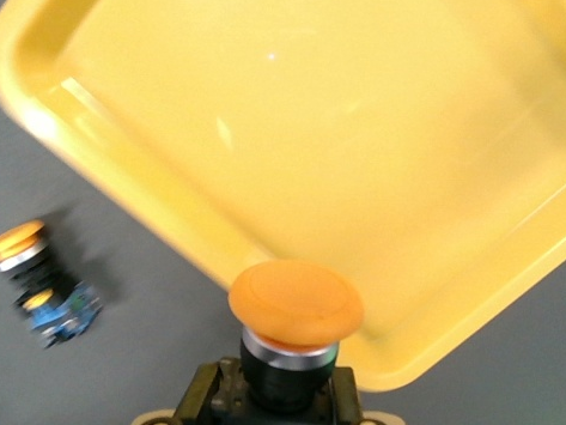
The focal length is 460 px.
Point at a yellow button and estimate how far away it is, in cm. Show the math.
Location: (297, 304)
Edge pixels: (230, 304), (361, 304)
Apparent size = 361 − 230 = 131 px
True size ≈ 3.8 cm
Distance = focal length × true size ÷ apparent size = 460 × 3.8 ÷ 131 = 13.3 cm
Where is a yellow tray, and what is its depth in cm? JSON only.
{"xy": [417, 120], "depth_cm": 29.0}
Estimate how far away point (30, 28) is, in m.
0.238
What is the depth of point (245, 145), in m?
0.293
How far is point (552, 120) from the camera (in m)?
0.294
